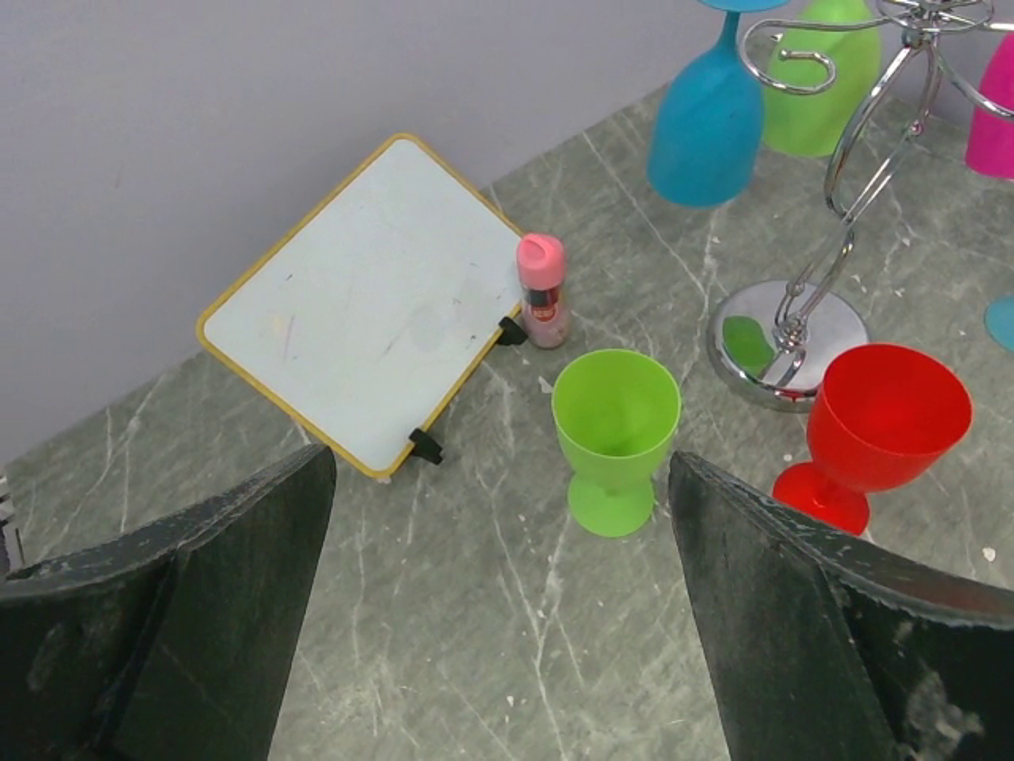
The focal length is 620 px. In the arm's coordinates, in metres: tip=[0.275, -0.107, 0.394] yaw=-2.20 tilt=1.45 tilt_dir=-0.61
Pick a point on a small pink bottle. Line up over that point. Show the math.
Small pink bottle: at (541, 252)
Spot straight below the gripper: (574, 687)
Gap right in the image ~ -0.008 m
Gap up in the image ~ 0.321 m
Image right, in the arm's axes = (cos(yaw), sin(yaw)) = (cos(-2.20), sin(-2.20)) = (-0.589, -0.808)
Image up, in the arm's axes = (-sin(yaw), cos(yaw)) = (0.808, -0.589)
Move = gap right * image right + gap up * image up = -0.008 * (-0.589, -0.808) + 0.321 * (0.808, -0.589) = (0.264, -0.183) m
Goal = tip + move = (0.275, -0.107) + (0.264, -0.183) = (0.539, -0.290) m
Distance to move = sqrt(0.264**2 + (-0.183)**2) = 0.321 m
Lined up already (within 0.02 m)? 0.321 >= 0.02, so no
